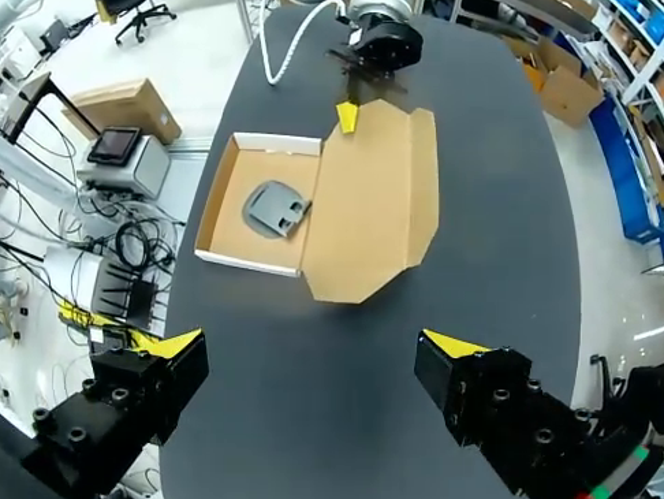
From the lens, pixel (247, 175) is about 429 millimeters away.
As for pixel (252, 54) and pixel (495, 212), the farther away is pixel (252, 54).
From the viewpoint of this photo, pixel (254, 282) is 384 millimeters away.
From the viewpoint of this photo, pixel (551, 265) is 397 millimeters away.
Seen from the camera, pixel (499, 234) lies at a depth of 409 millimeters.
